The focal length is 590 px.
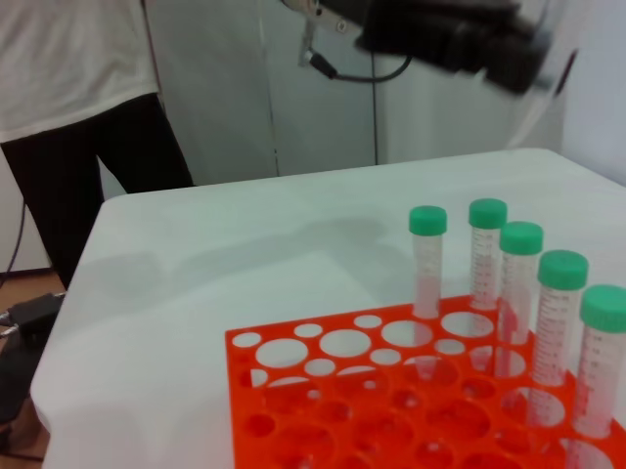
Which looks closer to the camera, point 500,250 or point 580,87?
point 500,250

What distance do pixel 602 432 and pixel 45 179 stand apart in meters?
1.193

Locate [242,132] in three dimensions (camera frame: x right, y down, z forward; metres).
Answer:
(-0.287, -0.386, 2.196)

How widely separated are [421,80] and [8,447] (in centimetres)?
146.1

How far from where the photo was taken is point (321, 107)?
86.18 inches

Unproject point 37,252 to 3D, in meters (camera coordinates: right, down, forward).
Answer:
(-1.076, 0.062, 2.282)

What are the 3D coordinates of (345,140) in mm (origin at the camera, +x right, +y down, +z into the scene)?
(99, -366, 2247)

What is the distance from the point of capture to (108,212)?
72.3 centimetres

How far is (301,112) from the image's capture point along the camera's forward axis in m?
2.191

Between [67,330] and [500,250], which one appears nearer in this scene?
[500,250]

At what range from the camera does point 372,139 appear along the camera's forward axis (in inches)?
88.88

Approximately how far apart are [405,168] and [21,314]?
1.373 m

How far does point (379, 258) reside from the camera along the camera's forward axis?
582mm

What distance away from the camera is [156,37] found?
2027mm

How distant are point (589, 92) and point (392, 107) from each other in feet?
4.101

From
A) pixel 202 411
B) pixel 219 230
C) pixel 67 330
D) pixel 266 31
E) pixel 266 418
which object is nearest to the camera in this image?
pixel 266 418

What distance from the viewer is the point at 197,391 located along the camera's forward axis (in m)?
0.406

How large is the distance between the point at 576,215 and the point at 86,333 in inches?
20.26

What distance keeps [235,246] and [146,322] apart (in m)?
0.153

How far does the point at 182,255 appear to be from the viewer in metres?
0.605

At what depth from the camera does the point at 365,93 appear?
2.180m

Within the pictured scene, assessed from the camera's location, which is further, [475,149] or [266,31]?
[266,31]

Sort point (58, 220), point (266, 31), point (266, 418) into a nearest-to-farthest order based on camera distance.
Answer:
point (266, 418)
point (58, 220)
point (266, 31)
